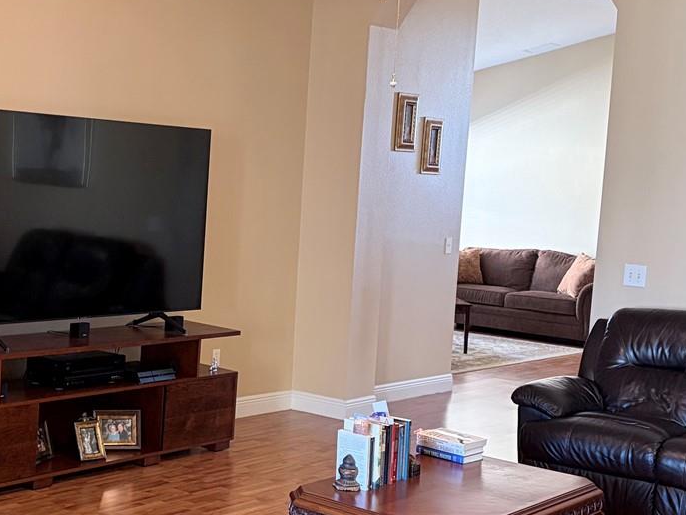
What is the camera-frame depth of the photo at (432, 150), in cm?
843.2
